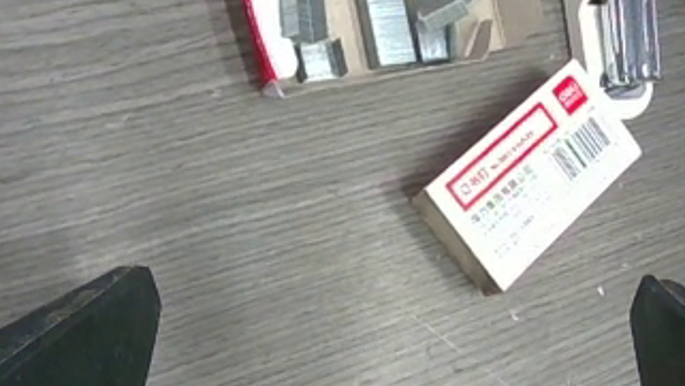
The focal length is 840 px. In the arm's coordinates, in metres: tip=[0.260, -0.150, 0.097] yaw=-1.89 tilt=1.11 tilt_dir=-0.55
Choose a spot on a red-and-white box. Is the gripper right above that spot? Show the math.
Red-and-white box: at (519, 188)
Where the gripper would land: (258, 303)
Error right in the picture ≈ 0.071 m
Error up in the picture ≈ 0.034 m
Picture right, in the arm's axes = (cos(yaw), sin(yaw)) = (cos(-1.89), sin(-1.89)) = (-0.314, -0.949)
Picture up, in the arm's axes = (-sin(yaw), cos(yaw)) = (0.949, -0.314)
Move = error right * picture right + error up * picture up = 0.071 * (-0.314, -0.949) + 0.034 * (0.949, -0.314) = (0.010, -0.078) m
New position = tip + move = (0.260, -0.150) + (0.010, -0.078) = (0.270, -0.228) m
Distance to move = sqrt(0.010^2 + (-0.078)^2) = 0.079 m
Lined up (within 0.02 m)? 0.079 >= 0.02, so no
